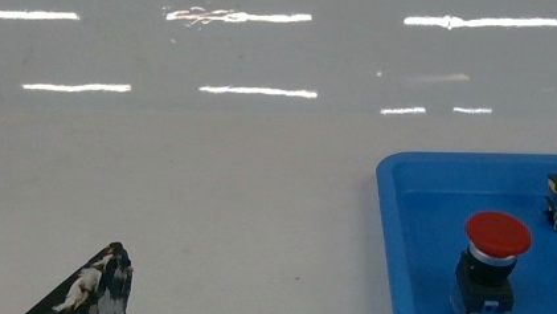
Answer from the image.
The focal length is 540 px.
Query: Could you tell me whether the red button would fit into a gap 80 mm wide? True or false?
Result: True.
